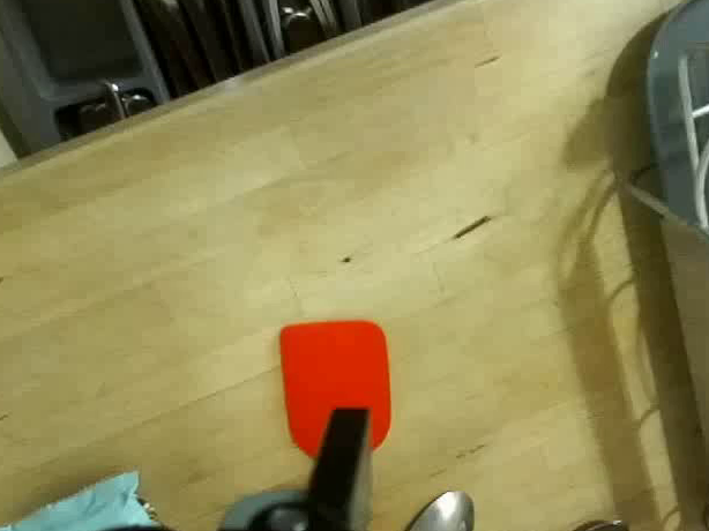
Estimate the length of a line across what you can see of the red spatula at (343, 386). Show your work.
Real span ≈ 5.6 cm
Opposite edges: (286, 392), (389, 382)
Span in pixels = √((389 - 286)² + (392 - 382)²) = 103 px
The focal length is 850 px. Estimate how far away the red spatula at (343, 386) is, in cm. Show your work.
Distance from the camera = focal length × real span / span in pixels = 850 × 5.6 / 103 = 46.2 cm
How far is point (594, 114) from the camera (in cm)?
42.2
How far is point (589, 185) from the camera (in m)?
0.440
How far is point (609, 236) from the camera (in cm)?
45.7
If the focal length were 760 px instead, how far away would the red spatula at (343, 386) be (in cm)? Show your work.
Distance from the camera = focal length × real span / span in pixels = 760 × 5.6 / 103 = 41.3 cm
